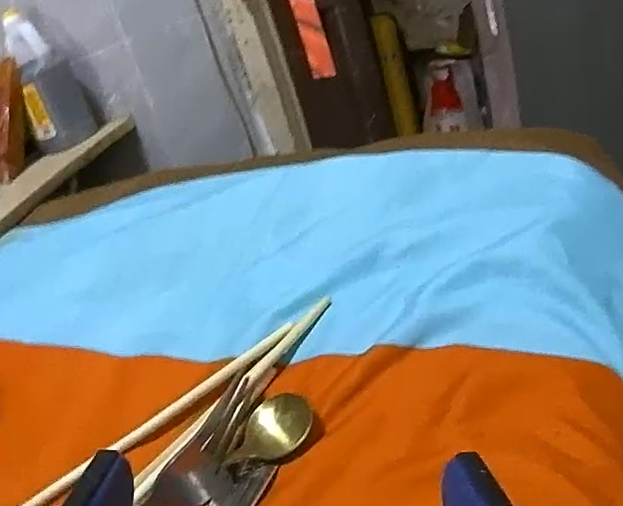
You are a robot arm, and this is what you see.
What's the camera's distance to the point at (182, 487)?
18.2 centimetres
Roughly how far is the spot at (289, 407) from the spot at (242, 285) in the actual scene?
9.7 centimetres
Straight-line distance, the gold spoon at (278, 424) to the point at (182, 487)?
4.4 centimetres
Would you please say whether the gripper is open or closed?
The gripper is open, with its two fingertips far apart.
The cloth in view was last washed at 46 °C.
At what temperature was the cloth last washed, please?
46 °C
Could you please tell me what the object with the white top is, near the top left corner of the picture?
A bottle with a yellow label
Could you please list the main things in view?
A gold spoon, silver cutlery including a fork, and wooden chopsticks lie on a blue and orange cloth, with bottles in the background.
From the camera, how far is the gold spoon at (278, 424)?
19.0 centimetres
